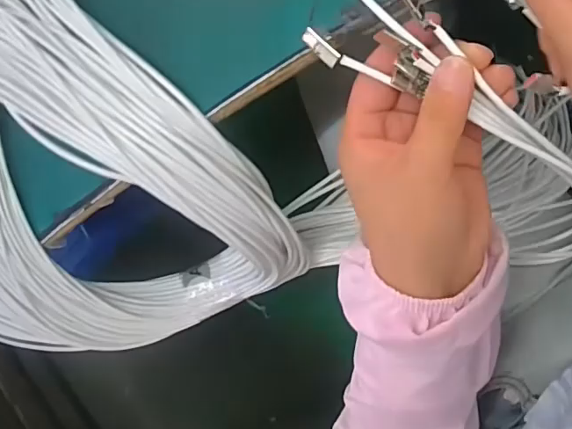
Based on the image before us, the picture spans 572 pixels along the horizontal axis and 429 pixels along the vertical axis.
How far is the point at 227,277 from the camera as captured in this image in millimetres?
417

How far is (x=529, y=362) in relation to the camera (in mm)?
331

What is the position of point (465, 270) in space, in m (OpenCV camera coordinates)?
(0.080, 0.026, 0.234)

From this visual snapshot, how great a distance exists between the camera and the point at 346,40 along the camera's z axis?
24.5 centimetres

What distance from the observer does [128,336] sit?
419 millimetres

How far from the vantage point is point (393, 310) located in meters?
0.23

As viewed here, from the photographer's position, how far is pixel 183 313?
421mm

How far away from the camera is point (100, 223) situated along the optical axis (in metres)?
1.07

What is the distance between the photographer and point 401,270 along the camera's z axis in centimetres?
22.8

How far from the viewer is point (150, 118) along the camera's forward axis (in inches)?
10.95

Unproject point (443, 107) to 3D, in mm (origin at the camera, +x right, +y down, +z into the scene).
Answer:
(63, -43, 208)
